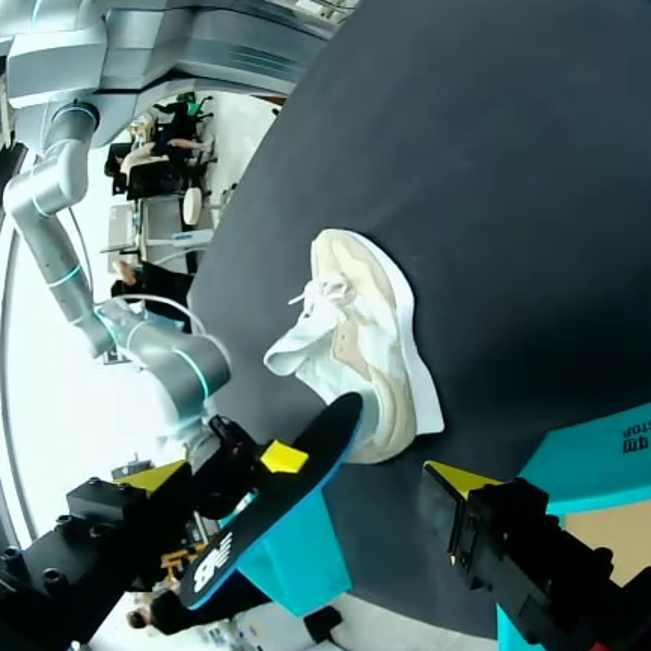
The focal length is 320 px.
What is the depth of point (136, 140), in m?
3.252
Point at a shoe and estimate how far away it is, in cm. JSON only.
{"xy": [348, 342], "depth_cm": 30.6}
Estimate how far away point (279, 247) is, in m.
0.579
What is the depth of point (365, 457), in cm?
30.2
